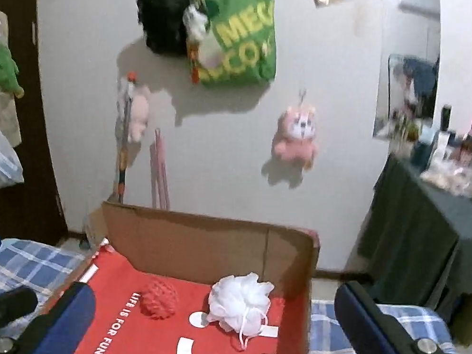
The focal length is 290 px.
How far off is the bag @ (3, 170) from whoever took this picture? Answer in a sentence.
The distance from the camera to the bag @ (3, 170) is 1095 millimeters.

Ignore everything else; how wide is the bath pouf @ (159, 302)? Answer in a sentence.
For the bath pouf @ (159, 302), the width is 56 millimeters.

